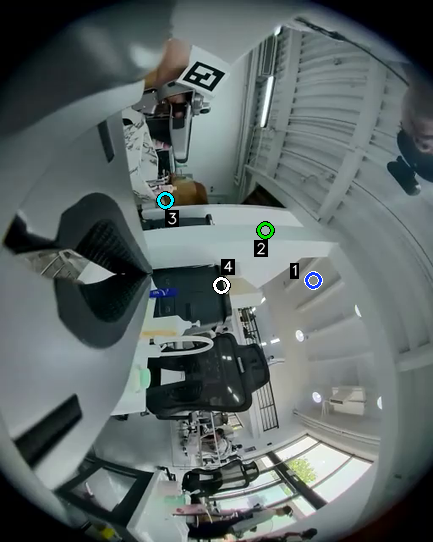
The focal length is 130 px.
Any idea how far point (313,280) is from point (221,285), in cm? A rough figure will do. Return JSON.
{"result_cm": 653}
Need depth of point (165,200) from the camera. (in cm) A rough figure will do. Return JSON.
{"result_cm": 169}
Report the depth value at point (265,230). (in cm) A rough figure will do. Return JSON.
{"result_cm": 102}
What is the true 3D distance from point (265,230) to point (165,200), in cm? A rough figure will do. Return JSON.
{"result_cm": 153}
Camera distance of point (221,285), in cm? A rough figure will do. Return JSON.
{"result_cm": 102}
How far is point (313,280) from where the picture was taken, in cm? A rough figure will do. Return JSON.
{"result_cm": 542}
